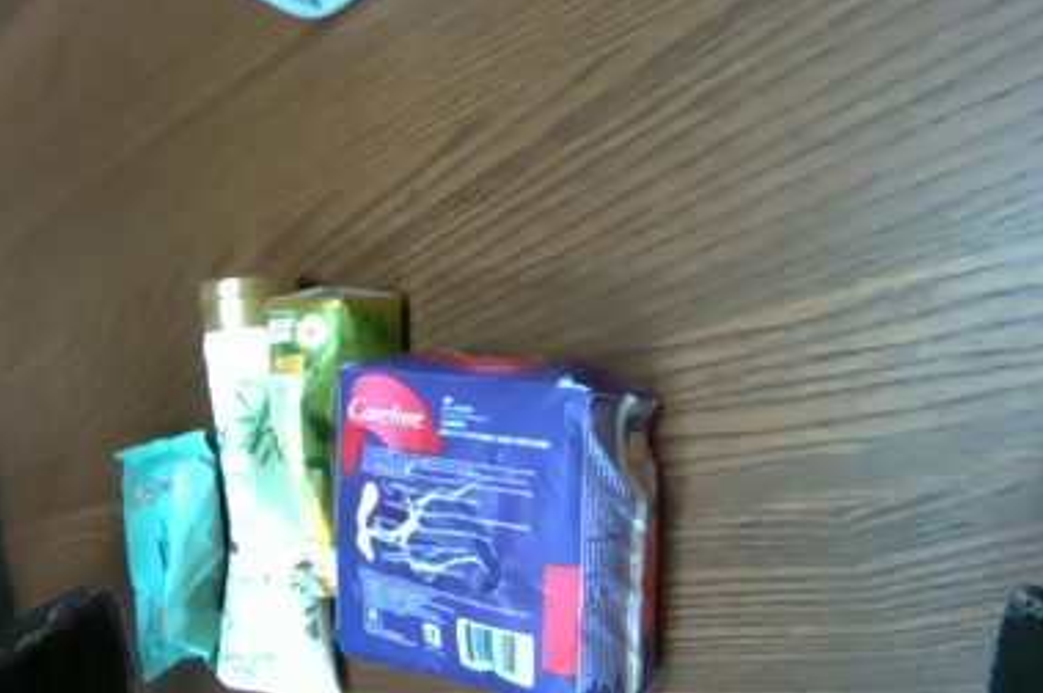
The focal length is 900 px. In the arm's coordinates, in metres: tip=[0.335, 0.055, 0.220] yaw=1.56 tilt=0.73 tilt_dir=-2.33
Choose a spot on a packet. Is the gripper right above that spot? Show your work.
Packet: at (493, 446)
Where the gripper would land: (949, 440)
Gap right in the image ≈ -0.141 m
Gap up in the image ≈ -0.006 m
Image right, in the arm's axes = (cos(yaw), sin(yaw)) = (cos(1.56), sin(1.56)) = (0.011, 1.000)
Image up, in the arm's axes = (-sin(yaw), cos(yaw)) = (-1.000, 0.011)
Move = gap right × image right + gap up × image up = -0.141 × (0.011, 1.000) + (-0.006) × (-1.000, 0.011) = (0.004, -0.141) m
Goal = tip + move = (0.335, 0.055) + (0.004, -0.141) = (0.339, -0.086) m
Length of the move = √(0.004² + (-0.141)²) = 0.141 m
Lined up (within 0.02 m)? 0.141 ≥ 0.02, so no
